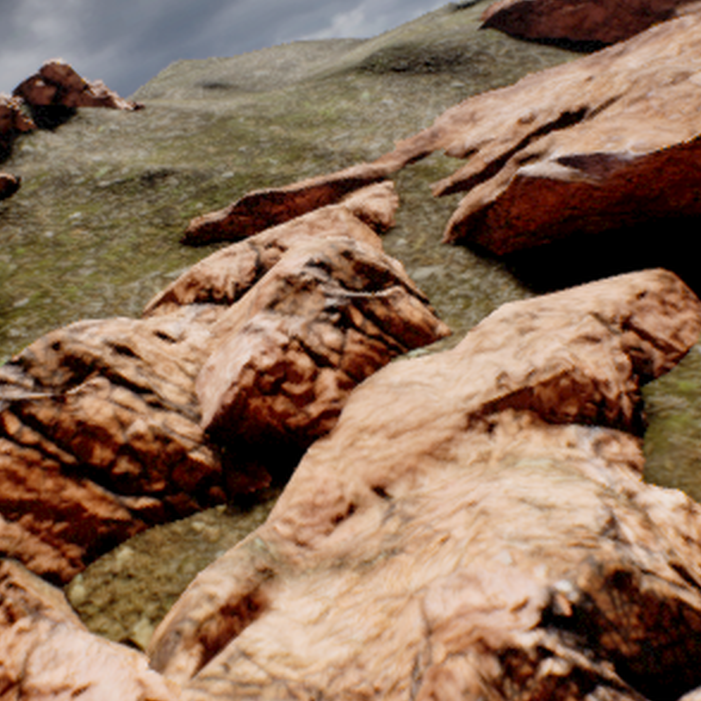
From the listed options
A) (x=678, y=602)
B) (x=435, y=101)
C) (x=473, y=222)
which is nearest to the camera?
(x=678, y=602)

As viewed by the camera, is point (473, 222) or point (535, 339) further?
point (473, 222)

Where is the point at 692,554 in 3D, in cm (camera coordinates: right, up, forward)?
(1186, -689, 2946)

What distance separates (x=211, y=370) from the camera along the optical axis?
138 ft

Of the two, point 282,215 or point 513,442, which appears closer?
point 513,442

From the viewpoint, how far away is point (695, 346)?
4009cm

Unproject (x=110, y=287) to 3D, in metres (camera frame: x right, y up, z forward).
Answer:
(-18.09, 4.86, 55.75)

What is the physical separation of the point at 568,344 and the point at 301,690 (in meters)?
19.6

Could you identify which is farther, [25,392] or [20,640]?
[25,392]

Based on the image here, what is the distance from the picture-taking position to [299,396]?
38.8m

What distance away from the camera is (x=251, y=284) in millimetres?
50799

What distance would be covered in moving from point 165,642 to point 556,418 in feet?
59.9

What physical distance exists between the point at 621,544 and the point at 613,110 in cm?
3682

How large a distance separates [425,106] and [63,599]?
5899cm

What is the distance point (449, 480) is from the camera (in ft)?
109

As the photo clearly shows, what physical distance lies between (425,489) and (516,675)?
40.2 ft

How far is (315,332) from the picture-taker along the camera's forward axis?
132 ft

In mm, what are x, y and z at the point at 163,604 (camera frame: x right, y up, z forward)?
(-7765, -10127, 32256)

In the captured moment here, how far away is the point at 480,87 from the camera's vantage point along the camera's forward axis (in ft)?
253

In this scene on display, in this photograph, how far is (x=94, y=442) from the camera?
36253 mm

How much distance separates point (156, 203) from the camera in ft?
221

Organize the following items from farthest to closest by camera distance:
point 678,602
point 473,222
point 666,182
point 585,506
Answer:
point 473,222, point 666,182, point 585,506, point 678,602

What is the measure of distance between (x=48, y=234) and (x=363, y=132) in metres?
31.3
